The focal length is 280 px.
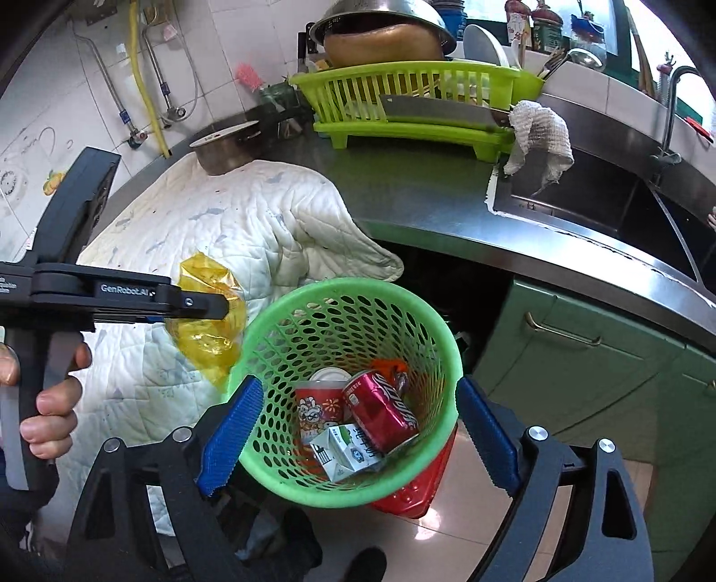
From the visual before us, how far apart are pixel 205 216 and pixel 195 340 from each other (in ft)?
1.127

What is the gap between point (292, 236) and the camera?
0.383 m

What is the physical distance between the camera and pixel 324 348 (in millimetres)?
435

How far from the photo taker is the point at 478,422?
8.8cm

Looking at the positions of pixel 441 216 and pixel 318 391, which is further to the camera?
pixel 318 391

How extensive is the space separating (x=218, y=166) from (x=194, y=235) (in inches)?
10.74

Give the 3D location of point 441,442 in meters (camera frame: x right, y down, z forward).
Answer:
(0.075, 0.123, 0.217)

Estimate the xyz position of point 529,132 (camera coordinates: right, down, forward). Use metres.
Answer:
(0.226, -0.226, 0.256)

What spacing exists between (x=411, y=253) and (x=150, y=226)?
22.47 inches

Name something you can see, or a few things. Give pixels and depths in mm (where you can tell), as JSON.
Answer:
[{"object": "red soda can", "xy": [381, 412], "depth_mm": 325}, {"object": "small milk carton", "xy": [347, 452], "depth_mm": 288}, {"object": "quilted blanket", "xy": [233, 224], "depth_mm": 371}, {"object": "steel desk", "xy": [425, 197], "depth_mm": 343}, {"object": "printed cup", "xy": [320, 401], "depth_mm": 358}, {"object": "green mesh basket", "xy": [441, 358]}]

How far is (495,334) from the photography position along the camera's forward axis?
1.238 ft

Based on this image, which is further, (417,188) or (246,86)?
(246,86)

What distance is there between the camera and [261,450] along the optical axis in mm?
266

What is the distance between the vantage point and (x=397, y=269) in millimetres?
411

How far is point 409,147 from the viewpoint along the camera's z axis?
0.460 m

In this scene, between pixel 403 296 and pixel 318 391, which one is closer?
pixel 403 296

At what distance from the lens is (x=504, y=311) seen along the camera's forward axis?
336 millimetres

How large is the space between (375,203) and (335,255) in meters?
0.116
